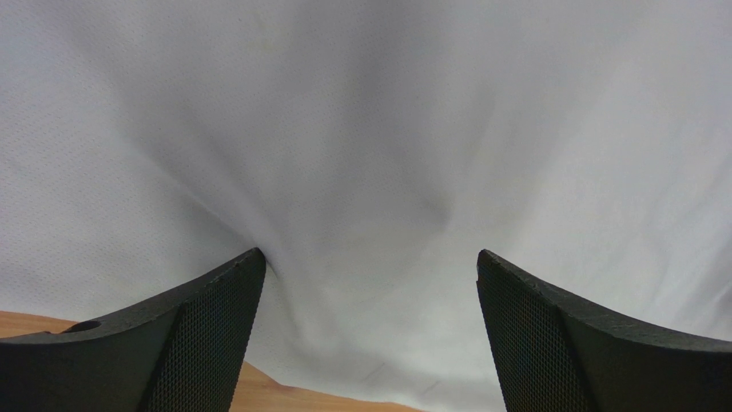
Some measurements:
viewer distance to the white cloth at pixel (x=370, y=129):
141 millimeters.
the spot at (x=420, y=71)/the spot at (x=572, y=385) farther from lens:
The spot at (x=420, y=71).
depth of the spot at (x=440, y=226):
169 millimeters.
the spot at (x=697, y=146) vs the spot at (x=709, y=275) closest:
The spot at (x=697, y=146).
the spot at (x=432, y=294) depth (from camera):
186 millimeters.
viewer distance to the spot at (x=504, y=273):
118 millimeters.
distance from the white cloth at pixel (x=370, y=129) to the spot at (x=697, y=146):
173 millimeters.
